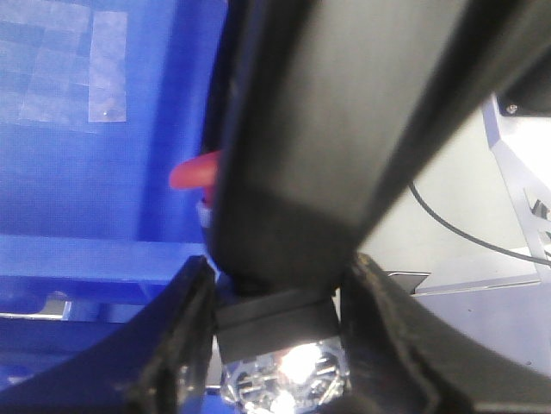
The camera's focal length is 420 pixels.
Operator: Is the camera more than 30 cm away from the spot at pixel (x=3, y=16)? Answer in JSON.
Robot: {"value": true}
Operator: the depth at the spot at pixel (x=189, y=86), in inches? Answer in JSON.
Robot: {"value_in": 16.6}
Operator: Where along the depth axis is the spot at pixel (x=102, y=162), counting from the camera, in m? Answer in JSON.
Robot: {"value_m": 0.371}
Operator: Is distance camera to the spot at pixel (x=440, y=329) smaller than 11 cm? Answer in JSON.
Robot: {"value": true}
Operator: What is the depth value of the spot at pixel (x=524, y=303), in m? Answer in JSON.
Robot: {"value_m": 0.624}
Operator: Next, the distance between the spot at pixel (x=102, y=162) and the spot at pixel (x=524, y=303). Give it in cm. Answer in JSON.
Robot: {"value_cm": 60.2}
